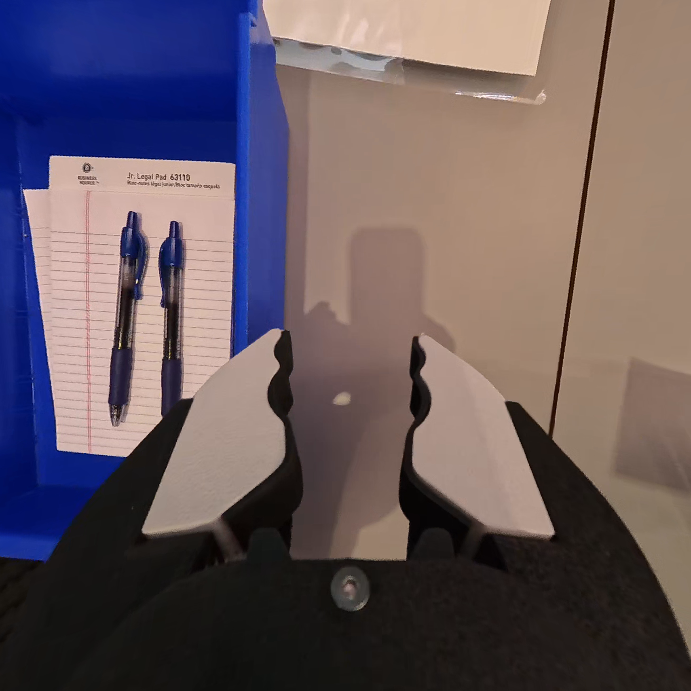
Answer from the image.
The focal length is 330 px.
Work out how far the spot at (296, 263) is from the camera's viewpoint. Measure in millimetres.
The camera is 227 mm from the spot at (296, 263).

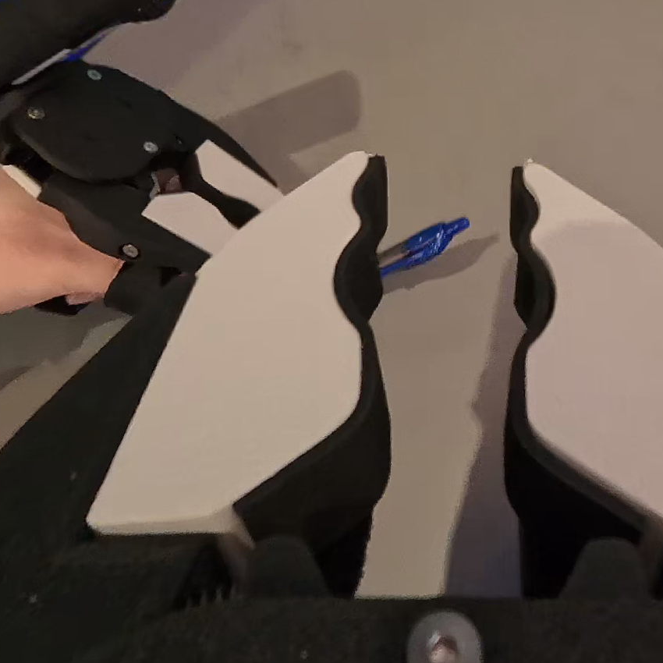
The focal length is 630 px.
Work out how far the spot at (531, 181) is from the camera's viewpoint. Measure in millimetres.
The camera is 108 mm from the spot at (531, 181).

